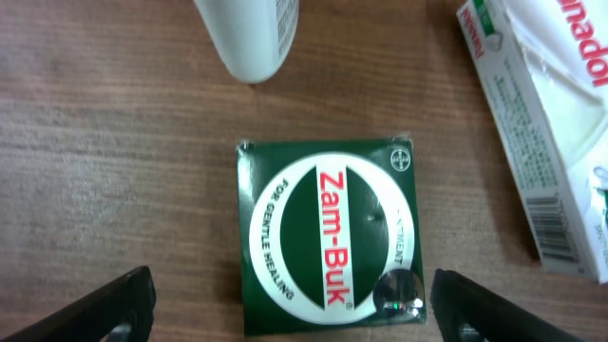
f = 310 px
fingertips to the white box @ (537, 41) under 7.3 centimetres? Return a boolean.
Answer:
false
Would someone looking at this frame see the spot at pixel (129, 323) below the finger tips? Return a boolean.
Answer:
true
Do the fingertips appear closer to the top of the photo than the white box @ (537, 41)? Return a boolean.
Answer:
false
